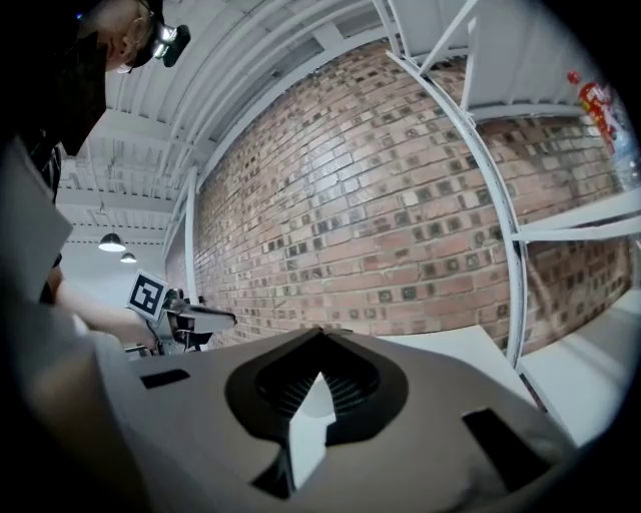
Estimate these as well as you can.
Operator: I need the actual distance from point x=193, y=273 to point x=201, y=201, not the on-screen one.
A) 52.6 cm B) 86.8 cm
Robot: B) 86.8 cm
Operator: Roughly how far is point x=231, y=238 from point x=422, y=334 in the actual scene?
A) 207.8 cm B) 346.8 cm C) 124.5 cm
Robot: C) 124.5 cm
Operator: What's the extra depth of point x=252, y=290 beyond point x=422, y=334?
A) 20.7 cm B) 31.1 cm C) 46.6 cm
Robot: C) 46.6 cm
Operator: Which is the closer of the two, point x=193, y=273 or point x=418, y=346?
A) point x=193, y=273 B) point x=418, y=346
Robot: B) point x=418, y=346
Operator: camera to point x=201, y=201 longer than camera to point x=231, y=238?
A) Yes B) No
Robot: A) Yes
Operator: Please determine how far apart point x=390, y=336 and point x=418, y=346 are.
A) 11.9 cm B) 18.4 cm C) 7.7 cm
Robot: A) 11.9 cm
Operator: So how far away from us is point x=390, y=336 in this picture?
A) 30.7 cm B) 19.9 cm C) 12.9 cm D) 47.4 cm
Robot: D) 47.4 cm
